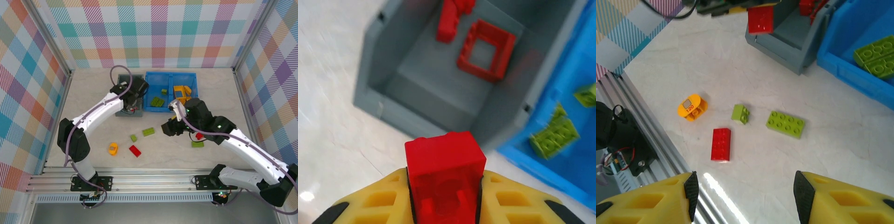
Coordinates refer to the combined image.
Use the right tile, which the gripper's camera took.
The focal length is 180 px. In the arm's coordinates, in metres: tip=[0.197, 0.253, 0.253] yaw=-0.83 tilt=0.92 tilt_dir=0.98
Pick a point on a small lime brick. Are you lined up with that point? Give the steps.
Small lime brick: at (740, 113)
Spot straight below the gripper: (789, 190)
Offset right in the picture ≈ -0.074 m
Offset up in the picture ≈ 0.137 m
Picture right, in the arm's axes = (cos(yaw), sin(yaw)) = (cos(-0.83), sin(-0.83)) = (0.675, -0.738)
Picture up, in the arm's axes = (-sin(yaw), cos(yaw)) = (0.738, 0.675)
Move = offset right × picture right + offset up × picture up = -0.074 × (0.675, -0.738) + 0.137 × (0.738, 0.675) = (0.051, 0.147) m
Target = tip + move = (0.197, 0.253) + (0.051, 0.147) = (0.248, 0.400) m
Distance to move = √(0.051² + 0.147²) = 0.156 m
Lined up (within 0.02 m)? 0.156 ≥ 0.02, so no
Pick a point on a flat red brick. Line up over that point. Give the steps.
Flat red brick: at (721, 144)
Spot straight below the gripper: (789, 190)
Offset right in the picture ≈ -0.121 m
Offset up in the picture ≈ 0.086 m
Picture right, in the arm's axes = (cos(yaw), sin(yaw)) = (cos(-0.83), sin(-0.83)) = (0.675, -0.738)
Picture up, in the arm's axes = (-sin(yaw), cos(yaw)) = (0.738, 0.675)
Move = offset right × picture right + offset up × picture up = -0.121 × (0.675, -0.738) + 0.086 × (0.738, 0.675) = (-0.018, 0.147) m
Target = tip + move = (0.197, 0.253) + (-0.018, 0.147) = (0.179, 0.400) m
Distance to move = √((-0.018)² + 0.147²) = 0.148 m
Lined up already (within 0.02 m)? 0.148 ≥ 0.02, so no
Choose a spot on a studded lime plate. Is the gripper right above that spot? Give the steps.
Studded lime plate: at (785, 124)
Spot straight below the gripper: (789, 190)
Offset right in the picture ≈ 0.006 m (measured parallel to the ground, though from here the point appears left of the landing spot)
Offset up in the picture ≈ 0.110 m
Picture right, in the arm's axes = (cos(yaw), sin(yaw)) = (cos(-0.83), sin(-0.83)) = (0.675, -0.738)
Picture up, in the arm's axes = (-sin(yaw), cos(yaw)) = (0.738, 0.675)
Move = offset right × picture right + offset up × picture up = 0.006 × (0.675, -0.738) + 0.110 × (0.738, 0.675) = (0.085, 0.070) m
Target = tip + move = (0.197, 0.253) + (0.085, 0.070) = (0.282, 0.323) m
Distance to move = √(0.085² + 0.070²) = 0.110 m
Lined up (within 0.02 m)? 0.110 ≥ 0.02, so no
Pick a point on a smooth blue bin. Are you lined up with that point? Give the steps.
Smooth blue bin: at (847, 51)
Spot straight below the gripper: (789, 190)
Offset right in the picture ≈ 0.139 m
Offset up in the picture ≈ 0.245 m
Picture right, in the arm's axes = (cos(yaw), sin(yaw)) = (cos(-0.83), sin(-0.83)) = (0.675, -0.738)
Picture up, in the arm's axes = (-sin(yaw), cos(yaw)) = (0.738, 0.675)
Move = offset right × picture right + offset up × picture up = 0.139 × (0.675, -0.738) + 0.245 × (0.738, 0.675) = (0.275, 0.063) m
Target = tip + move = (0.197, 0.253) + (0.275, 0.063) = (0.472, 0.316) m
Distance to move = √(0.275² + 0.063²) = 0.282 m
Lined up (within 0.02 m)? 0.282 ≥ 0.02, so no
